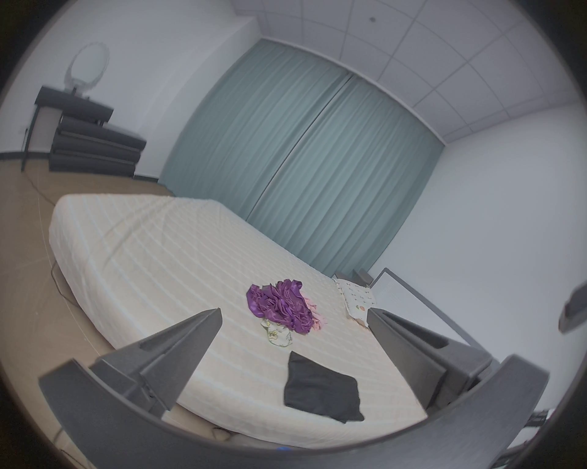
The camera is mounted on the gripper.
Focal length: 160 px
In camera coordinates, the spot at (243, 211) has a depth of 194.4cm.
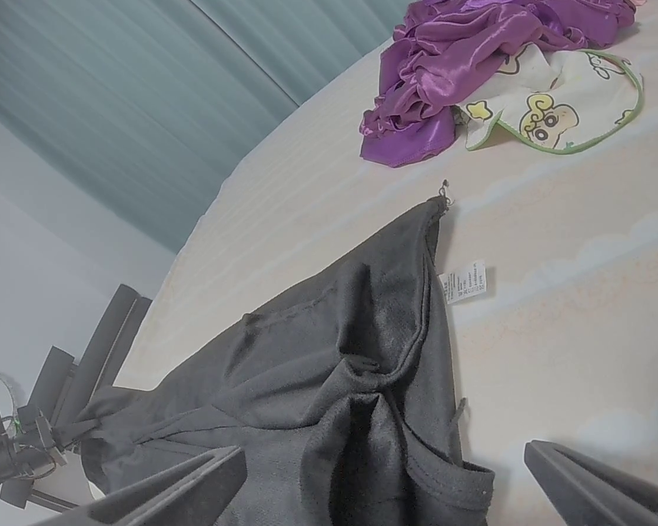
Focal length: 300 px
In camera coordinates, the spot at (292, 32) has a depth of 129.9cm.
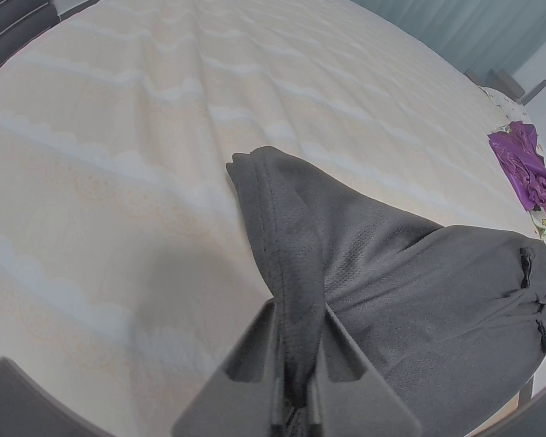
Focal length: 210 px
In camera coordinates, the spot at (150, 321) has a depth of 8.4cm.
